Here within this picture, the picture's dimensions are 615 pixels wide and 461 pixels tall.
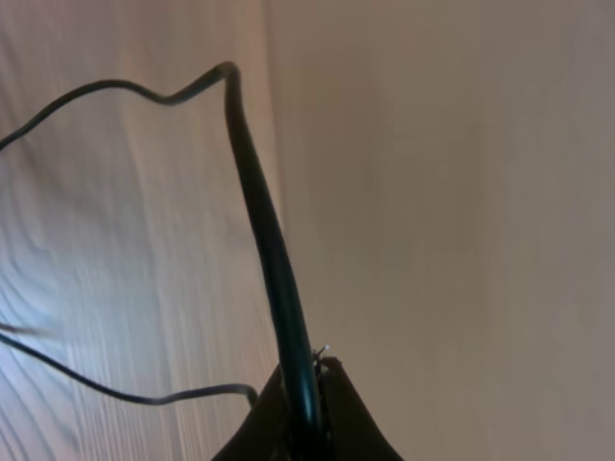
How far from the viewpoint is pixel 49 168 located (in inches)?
14.19

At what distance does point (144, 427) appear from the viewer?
0.42 meters

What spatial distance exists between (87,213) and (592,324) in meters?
0.42

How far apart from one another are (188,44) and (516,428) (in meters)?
0.48

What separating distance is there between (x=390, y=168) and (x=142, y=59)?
0.26 meters

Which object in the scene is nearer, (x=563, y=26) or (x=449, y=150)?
(x=563, y=26)

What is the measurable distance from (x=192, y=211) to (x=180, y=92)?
124 millimetres

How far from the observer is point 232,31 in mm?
469

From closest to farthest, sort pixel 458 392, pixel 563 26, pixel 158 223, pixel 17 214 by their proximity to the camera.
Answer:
pixel 563 26 → pixel 17 214 → pixel 458 392 → pixel 158 223

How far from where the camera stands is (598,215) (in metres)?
0.28

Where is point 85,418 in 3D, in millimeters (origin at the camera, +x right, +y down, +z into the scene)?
(-206, 175, 388)

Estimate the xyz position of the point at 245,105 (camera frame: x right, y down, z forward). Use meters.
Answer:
(-0.072, -0.145, 0.485)

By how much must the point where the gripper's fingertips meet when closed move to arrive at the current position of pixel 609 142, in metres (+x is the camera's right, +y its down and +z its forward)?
(0.201, -0.093, 0.176)

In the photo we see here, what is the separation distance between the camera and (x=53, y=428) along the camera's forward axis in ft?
1.22

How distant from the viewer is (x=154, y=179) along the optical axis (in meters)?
0.42

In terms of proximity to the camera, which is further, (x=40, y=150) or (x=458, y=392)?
(x=458, y=392)

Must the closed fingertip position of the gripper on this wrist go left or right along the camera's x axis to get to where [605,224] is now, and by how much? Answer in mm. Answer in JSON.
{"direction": "right", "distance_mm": 203}

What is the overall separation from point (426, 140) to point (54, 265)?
13.65 inches

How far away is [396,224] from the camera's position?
0.41 metres

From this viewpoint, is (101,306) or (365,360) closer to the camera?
(101,306)

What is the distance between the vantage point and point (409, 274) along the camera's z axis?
40.3cm

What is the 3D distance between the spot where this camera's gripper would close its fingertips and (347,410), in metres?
0.03

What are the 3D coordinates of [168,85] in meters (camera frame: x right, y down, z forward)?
(-0.141, -0.148, 0.424)

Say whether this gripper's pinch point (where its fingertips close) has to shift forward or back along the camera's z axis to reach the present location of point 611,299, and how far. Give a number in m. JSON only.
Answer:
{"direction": "forward", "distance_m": 0.186}

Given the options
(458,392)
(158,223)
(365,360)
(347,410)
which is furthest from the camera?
(365,360)

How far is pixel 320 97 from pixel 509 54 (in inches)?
8.03

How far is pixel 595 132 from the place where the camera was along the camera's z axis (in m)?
0.28
